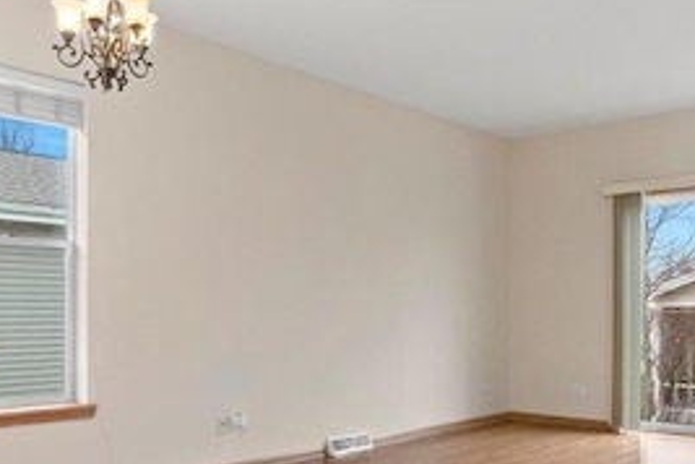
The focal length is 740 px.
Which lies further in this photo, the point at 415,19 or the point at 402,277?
the point at 402,277

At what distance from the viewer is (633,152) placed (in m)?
7.70

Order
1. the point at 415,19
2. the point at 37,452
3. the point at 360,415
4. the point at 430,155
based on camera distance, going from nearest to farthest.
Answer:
the point at 37,452 → the point at 415,19 → the point at 360,415 → the point at 430,155

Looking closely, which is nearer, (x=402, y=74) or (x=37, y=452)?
(x=37, y=452)

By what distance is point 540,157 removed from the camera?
27.2 ft

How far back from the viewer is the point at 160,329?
4.68 metres

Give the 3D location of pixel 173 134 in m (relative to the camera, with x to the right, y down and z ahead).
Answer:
(-1.17, -0.63, 4.91)

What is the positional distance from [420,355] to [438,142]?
6.83ft

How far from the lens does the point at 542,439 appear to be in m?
6.95

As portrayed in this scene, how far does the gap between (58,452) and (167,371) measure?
0.89 m

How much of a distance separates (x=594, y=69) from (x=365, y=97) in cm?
181

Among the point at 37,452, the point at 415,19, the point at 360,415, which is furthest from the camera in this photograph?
the point at 360,415

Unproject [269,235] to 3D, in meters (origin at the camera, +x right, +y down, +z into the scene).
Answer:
(-0.60, 0.04, 5.54)

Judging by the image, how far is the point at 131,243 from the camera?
4.57 m

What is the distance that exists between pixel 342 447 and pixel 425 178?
8.88ft

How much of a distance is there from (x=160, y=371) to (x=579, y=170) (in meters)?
5.10

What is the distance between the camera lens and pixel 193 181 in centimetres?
501

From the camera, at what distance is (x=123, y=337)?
4461 mm

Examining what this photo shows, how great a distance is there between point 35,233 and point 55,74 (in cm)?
94

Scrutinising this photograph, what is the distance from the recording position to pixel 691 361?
7366mm

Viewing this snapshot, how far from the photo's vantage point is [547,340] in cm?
798

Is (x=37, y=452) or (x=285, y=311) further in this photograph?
(x=285, y=311)

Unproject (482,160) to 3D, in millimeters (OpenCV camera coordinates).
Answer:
(1361, -705, 8100)
